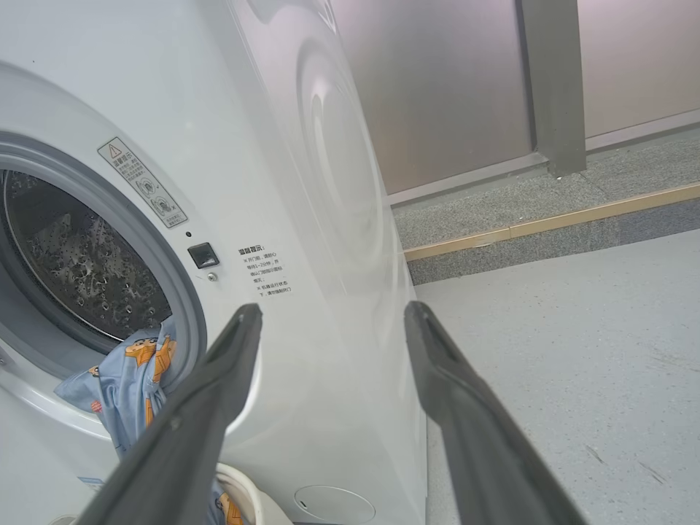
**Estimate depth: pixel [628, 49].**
The depth is 98.7 cm.

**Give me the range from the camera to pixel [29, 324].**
It's about 46.2 cm away.

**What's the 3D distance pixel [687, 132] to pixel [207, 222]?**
137.7 cm or so.

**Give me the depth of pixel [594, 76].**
Estimated at 102.8 cm.

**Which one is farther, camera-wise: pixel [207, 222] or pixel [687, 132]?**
Pixel [687, 132], I'd say.

